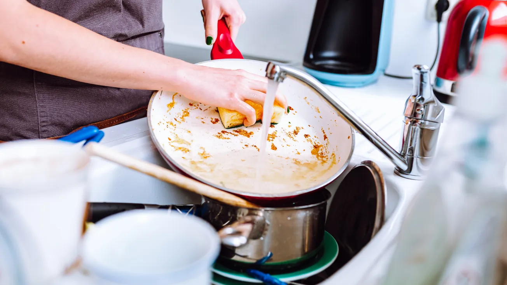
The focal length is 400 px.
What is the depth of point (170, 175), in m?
0.476
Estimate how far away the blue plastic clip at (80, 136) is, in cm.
55.3
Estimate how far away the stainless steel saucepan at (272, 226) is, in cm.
52.5
